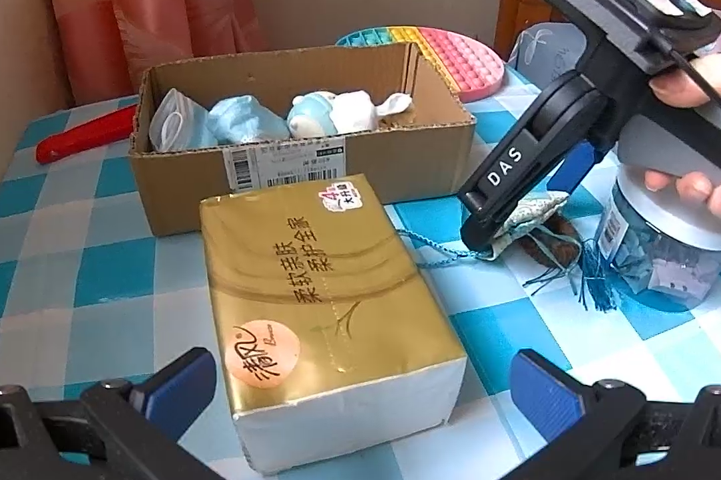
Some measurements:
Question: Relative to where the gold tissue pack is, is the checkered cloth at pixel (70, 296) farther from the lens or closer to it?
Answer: farther

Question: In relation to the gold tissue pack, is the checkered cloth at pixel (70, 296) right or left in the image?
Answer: left

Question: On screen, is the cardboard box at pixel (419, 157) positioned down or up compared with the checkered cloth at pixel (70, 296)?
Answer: up

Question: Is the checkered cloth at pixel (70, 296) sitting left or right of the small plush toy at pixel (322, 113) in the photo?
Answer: left

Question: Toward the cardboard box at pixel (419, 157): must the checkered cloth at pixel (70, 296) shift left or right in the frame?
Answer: right

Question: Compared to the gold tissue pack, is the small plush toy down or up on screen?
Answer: up

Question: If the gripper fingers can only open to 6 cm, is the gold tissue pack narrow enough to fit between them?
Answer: no

